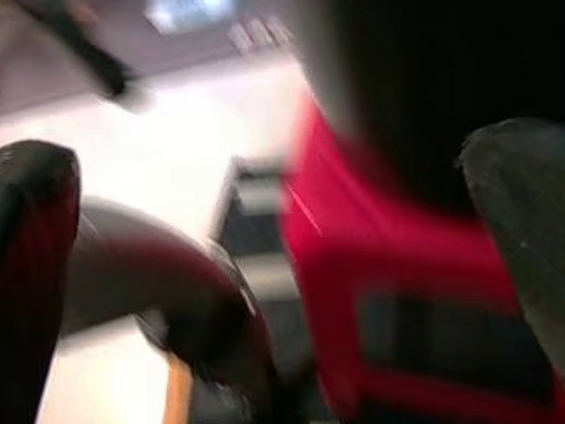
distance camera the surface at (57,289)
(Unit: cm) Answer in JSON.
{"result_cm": 8.6}
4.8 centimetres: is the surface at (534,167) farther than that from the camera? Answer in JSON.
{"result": true}
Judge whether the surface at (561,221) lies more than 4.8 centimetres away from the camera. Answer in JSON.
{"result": true}
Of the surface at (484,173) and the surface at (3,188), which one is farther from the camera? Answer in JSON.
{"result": "surface at (484,173)"}
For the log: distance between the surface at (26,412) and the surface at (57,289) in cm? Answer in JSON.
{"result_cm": 1.8}
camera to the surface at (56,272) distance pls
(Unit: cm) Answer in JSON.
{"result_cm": 8.5}
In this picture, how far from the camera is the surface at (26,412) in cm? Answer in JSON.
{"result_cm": 7.4}
